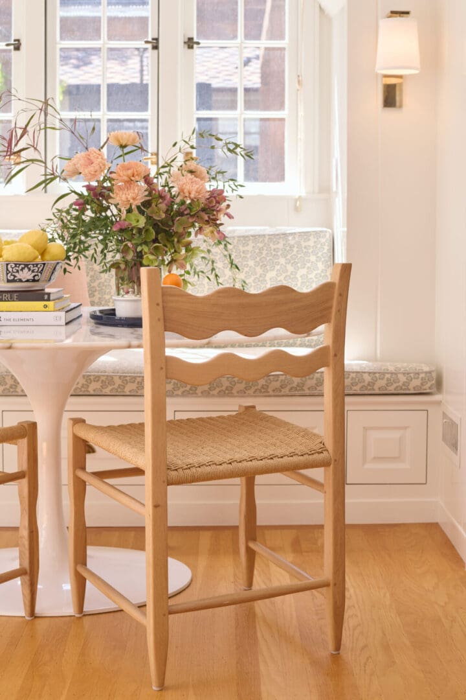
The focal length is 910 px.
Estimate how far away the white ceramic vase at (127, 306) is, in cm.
242.8
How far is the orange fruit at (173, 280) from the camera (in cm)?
243.8
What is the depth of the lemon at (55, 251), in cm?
238.3
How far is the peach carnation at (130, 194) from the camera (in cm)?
228.9
